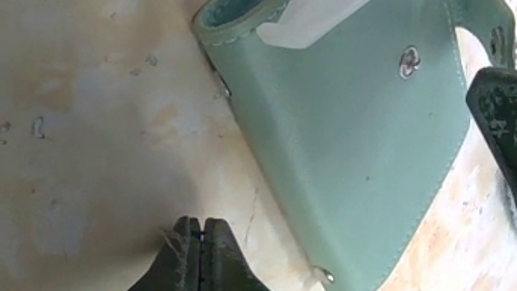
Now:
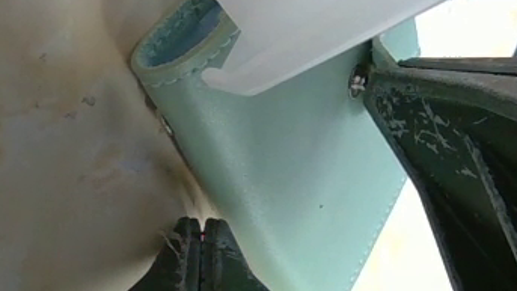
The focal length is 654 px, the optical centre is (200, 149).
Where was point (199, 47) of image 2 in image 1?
[257, 9]
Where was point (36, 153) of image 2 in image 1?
[104, 103]
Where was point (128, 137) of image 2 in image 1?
[185, 99]
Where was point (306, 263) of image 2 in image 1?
[348, 235]
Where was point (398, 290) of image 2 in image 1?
[439, 287]
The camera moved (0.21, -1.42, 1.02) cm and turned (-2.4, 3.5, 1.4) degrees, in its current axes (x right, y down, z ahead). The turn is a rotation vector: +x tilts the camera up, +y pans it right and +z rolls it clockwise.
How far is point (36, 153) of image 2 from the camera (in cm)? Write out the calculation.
Match in image 1: (104, 103)
Lens distortion: small
With the camera's turn undone = (104, 103) rotated by (2.4, -3.5, -1.4) degrees = (61, 78)
Disparity in y = 78 - 153 = -75 px
Pixels from centre = 78 - 149 = -71 px
Depth = (focal length · move down - pixels from centre · move ahead) / disparity = (654 · (-1.42) - (-71) · 1.02) / (-75) = (-928.68 - (-72.42)) / (-75) = -856.26 / (-75) = 11.4 cm
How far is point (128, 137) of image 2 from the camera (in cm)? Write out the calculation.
Match in image 1: (185, 99)
Lens distortion: small
With the camera's turn undone = (185, 99) rotated by (2.4, -3.5, -1.4) degrees = (143, 72)
Disparity in y = 72 - 137 = -65 px
Pixels from centre = 72 - 149 = -77 px
Depth = (focal length · move down - pixels from centre · move ahead) / disparity = (654 · (-1.42) - (-77) · 1.02) / (-65) = (-928.68 - (-78.54)) / (-65) = -850.14 / (-65) = 13.1 cm
